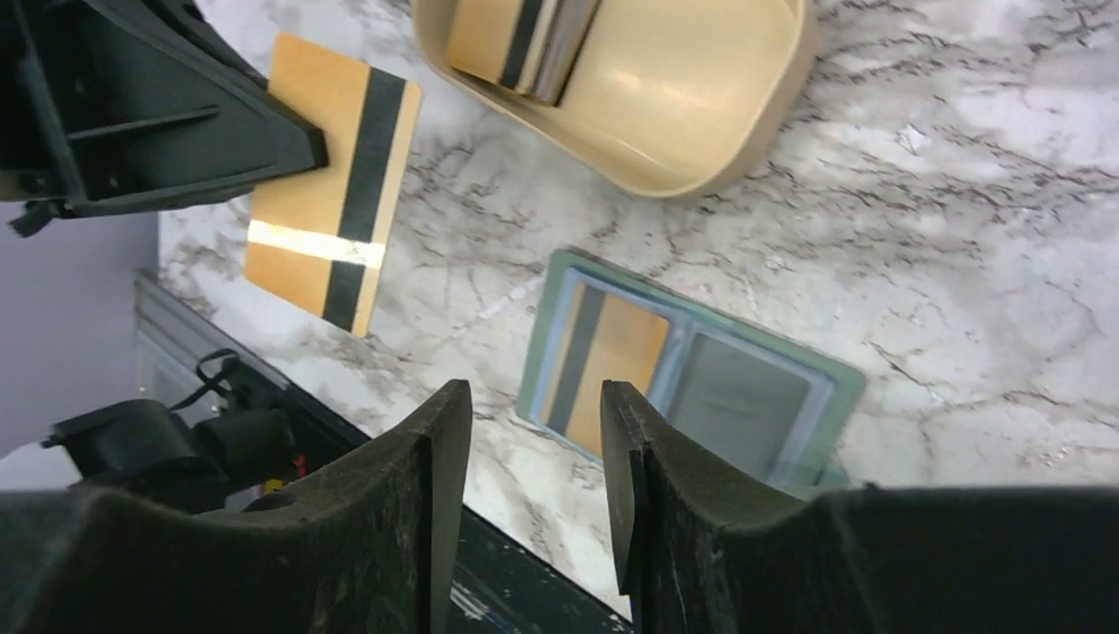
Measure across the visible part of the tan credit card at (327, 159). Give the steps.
Actual size ≈ 8.2 cm
Opposite edges: (294, 303), (351, 58)
Apparent size = sqrt((351 - 294)^2 + (303 - 58)^2) = 252 px
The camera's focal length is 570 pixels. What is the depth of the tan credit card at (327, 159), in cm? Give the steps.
Distance = focal length * actual size / apparent size = 570 * 8.2 / 252 = 18.5 cm
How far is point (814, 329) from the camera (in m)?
0.24
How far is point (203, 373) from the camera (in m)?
0.55
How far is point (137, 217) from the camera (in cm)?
59.7
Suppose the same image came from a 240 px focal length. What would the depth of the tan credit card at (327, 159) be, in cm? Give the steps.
Distance = focal length * actual size / apparent size = 240 * 8.2 / 252 = 7.8 cm
